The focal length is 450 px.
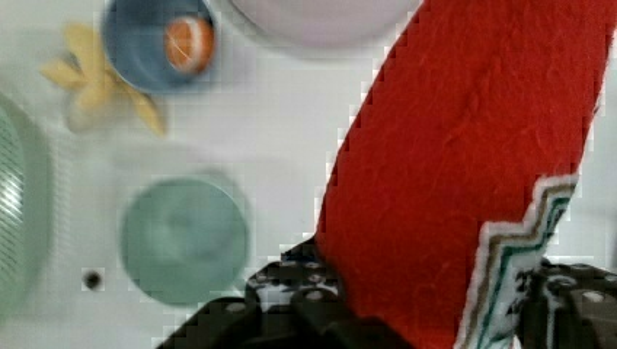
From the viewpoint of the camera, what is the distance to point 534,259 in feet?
0.35

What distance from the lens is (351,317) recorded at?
0.10 m

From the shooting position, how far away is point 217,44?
48.0 centimetres

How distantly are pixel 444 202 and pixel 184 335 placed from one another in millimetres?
65

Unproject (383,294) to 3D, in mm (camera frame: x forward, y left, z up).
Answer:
(114, -17, -32)

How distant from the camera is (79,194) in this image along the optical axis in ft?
1.59

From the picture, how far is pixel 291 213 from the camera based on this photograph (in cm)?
47.5

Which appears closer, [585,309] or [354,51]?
[585,309]

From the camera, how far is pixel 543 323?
0.387ft

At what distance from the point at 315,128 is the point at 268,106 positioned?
0.182 feet

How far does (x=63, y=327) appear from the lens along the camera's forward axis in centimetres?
47.7

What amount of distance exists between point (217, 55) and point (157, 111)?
0.09m

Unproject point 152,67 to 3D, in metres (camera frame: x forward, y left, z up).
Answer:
(0.467, 0.169, 0.106)

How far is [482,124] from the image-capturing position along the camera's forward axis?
0.10 m

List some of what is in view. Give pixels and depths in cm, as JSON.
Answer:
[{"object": "Ketchup", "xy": [466, 167], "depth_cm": 10.1}]

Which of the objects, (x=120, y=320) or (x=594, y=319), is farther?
(x=120, y=320)

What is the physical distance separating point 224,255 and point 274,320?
382 millimetres
